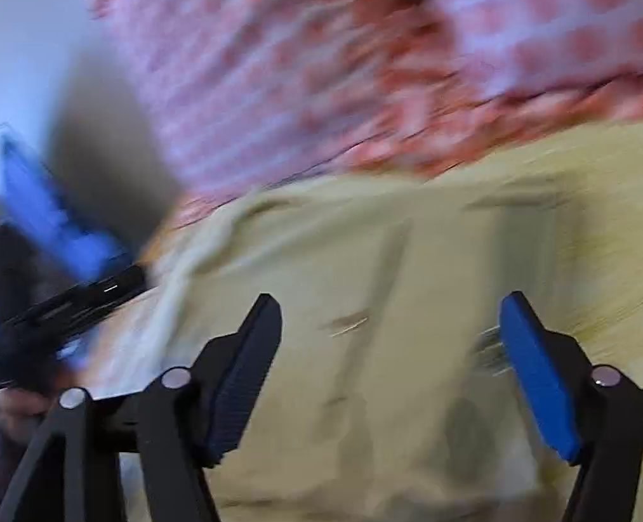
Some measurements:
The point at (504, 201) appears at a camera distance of 20 cm.
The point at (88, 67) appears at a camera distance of 61 cm.
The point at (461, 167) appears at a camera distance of 24 cm.
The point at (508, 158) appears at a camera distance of 21 cm.
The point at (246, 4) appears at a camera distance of 28 cm.
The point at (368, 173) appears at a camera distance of 31 cm.
